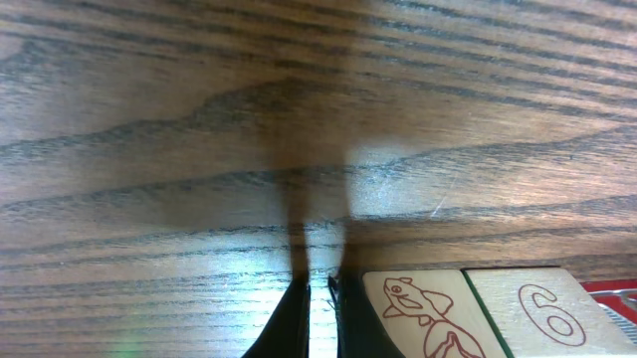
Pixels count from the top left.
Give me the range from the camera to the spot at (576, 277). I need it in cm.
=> 9.8 centimeters.
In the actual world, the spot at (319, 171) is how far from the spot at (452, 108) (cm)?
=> 3.1 centimeters.
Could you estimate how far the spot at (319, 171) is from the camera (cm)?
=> 7.4 centimeters.
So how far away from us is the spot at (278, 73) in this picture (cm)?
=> 6.2 centimeters.
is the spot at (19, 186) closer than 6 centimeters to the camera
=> Nope.
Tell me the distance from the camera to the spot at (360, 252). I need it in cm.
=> 8.8 centimeters.
